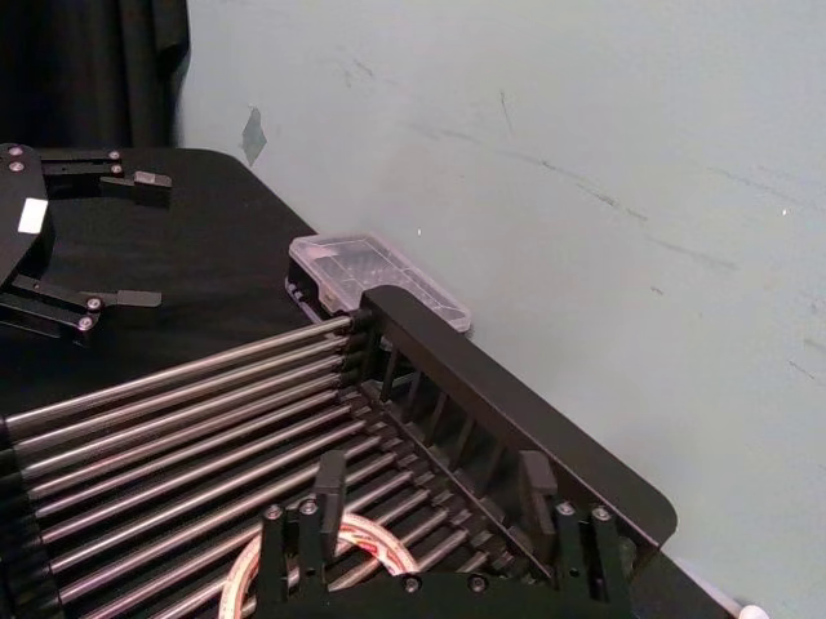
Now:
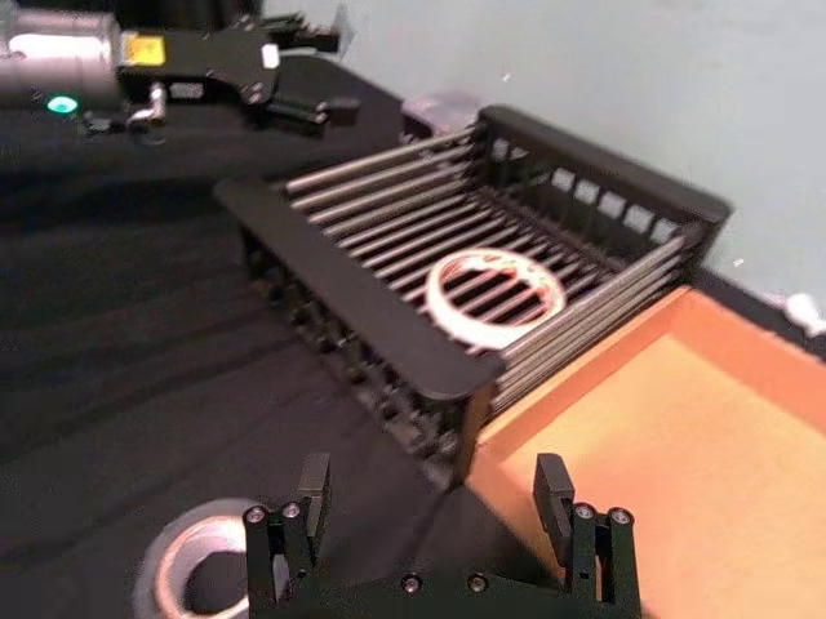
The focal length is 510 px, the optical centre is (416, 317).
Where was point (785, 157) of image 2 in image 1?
[739, 425]
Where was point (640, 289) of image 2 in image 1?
out of view
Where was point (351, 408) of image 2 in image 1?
out of view
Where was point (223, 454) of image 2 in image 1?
out of view
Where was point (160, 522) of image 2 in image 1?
out of view
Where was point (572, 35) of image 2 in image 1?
[493, 207]
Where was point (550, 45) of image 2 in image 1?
[468, 212]
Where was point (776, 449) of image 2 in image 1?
out of view
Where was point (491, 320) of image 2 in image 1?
out of view
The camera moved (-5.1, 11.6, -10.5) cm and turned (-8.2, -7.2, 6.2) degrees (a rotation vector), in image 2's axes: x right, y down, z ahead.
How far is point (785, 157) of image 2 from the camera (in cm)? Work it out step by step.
In image 1: (739, 425)
Lens distortion: small
Without the rotation = (739, 425) rotated by (8.2, 7.2, -6.2) degrees = (838, 316)
Parallax in y = 316 - 157 = 159 px
Pixels from centre = 316 - 317 = -1 px
Depth = (focal length * move down - pixels from centre * move ahead) / parallax = (510 * 11.6 - (-1) * (-10.5)) / 159 = (5916 - 10.5) / 159 = 5905.5 / 159 = 37.1 cm
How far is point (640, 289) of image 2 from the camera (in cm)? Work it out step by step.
In image 1: out of view, so can't triangulate
Depth by eye: about 31.5 cm
